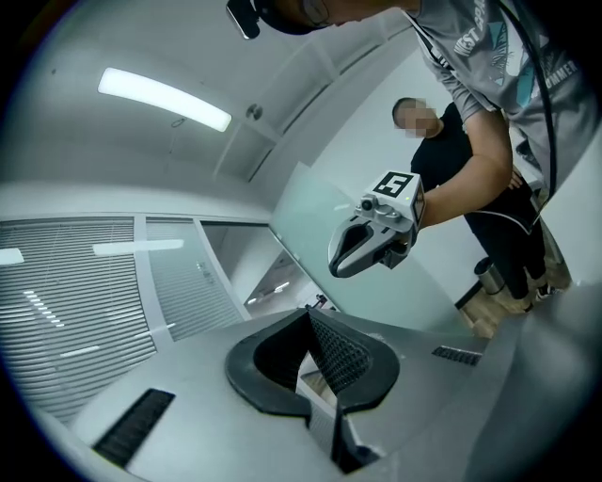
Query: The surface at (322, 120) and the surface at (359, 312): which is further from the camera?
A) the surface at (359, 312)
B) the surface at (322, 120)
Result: B) the surface at (322, 120)
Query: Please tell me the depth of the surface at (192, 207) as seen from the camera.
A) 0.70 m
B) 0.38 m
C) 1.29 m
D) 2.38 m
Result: C) 1.29 m
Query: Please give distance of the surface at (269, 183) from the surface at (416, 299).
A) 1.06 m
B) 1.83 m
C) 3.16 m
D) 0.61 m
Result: C) 3.16 m
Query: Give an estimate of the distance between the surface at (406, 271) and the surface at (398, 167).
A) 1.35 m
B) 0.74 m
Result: A) 1.35 m
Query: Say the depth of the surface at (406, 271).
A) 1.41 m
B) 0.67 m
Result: A) 1.41 m
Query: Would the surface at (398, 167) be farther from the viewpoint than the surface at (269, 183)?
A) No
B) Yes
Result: A) No
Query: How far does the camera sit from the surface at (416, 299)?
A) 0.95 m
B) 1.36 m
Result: B) 1.36 m
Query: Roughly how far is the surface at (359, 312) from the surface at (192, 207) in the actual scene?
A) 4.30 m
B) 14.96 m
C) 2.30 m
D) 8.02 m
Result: C) 2.30 m
